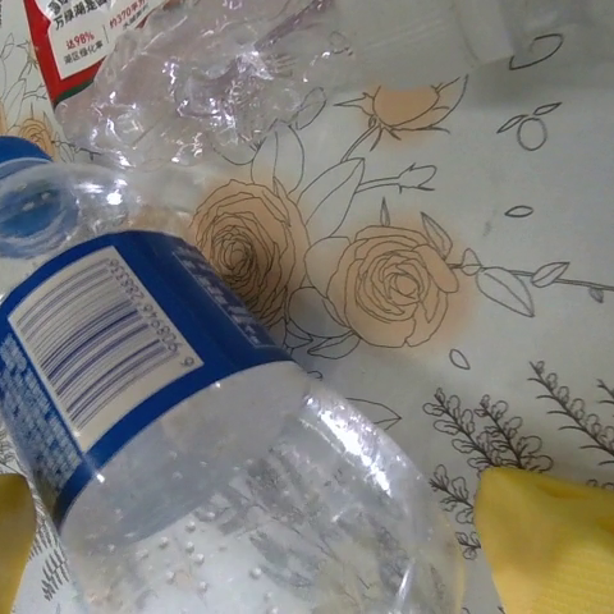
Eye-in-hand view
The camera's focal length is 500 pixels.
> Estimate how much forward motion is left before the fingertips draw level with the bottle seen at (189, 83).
Approx. 48 mm
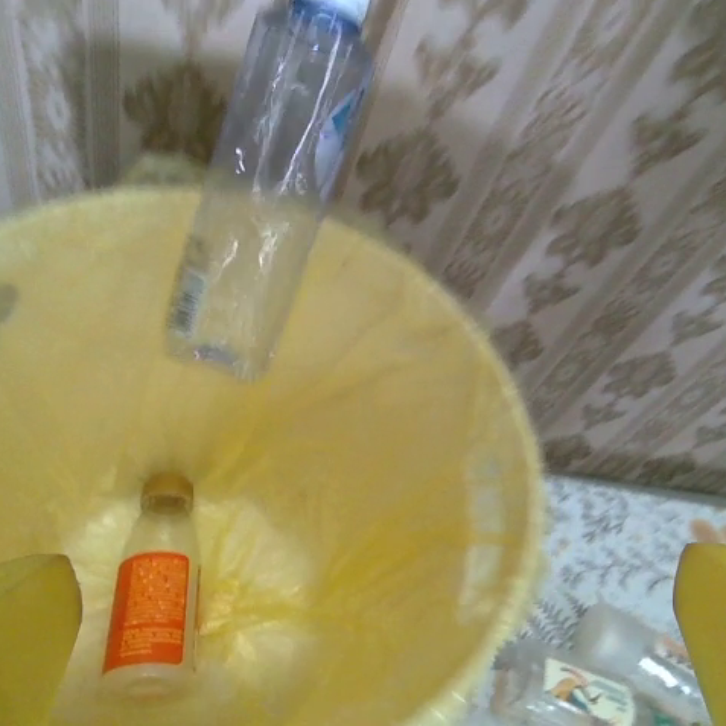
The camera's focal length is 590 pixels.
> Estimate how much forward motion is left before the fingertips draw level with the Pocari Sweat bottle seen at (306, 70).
Approx. 202 mm
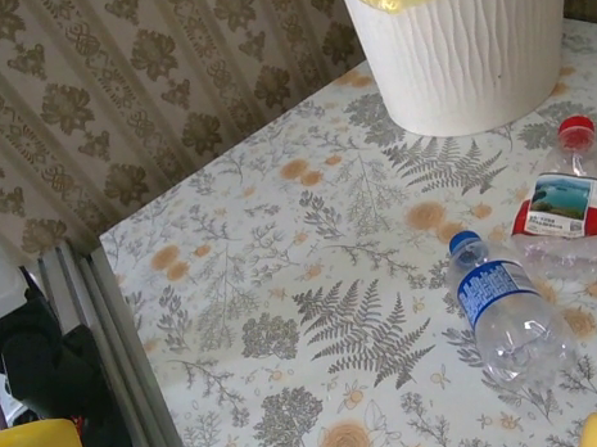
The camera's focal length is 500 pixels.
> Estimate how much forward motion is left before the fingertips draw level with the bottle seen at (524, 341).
Approx. 204 mm
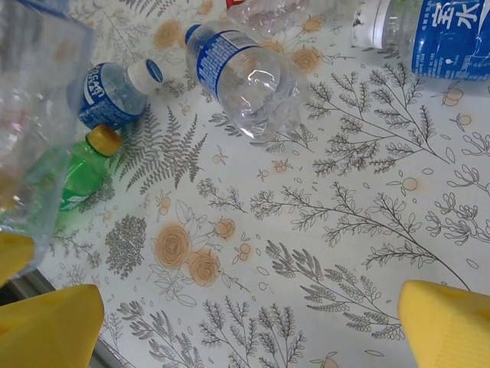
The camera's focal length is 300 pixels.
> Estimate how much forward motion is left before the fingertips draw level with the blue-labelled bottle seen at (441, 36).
Approx. 117 mm
